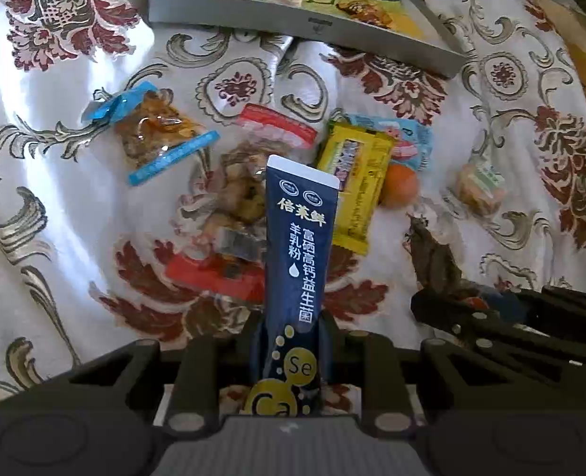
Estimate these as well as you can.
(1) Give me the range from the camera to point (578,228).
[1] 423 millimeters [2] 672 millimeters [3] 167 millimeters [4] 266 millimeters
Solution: 4
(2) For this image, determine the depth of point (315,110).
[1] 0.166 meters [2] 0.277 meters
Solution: 2
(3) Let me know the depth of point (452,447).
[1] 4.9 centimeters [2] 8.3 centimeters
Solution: 1
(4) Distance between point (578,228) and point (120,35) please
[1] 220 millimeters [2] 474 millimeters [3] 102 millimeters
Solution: 2
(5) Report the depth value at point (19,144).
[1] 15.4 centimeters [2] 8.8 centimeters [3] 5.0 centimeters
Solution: 1
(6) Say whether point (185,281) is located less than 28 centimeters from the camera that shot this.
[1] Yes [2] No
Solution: 1
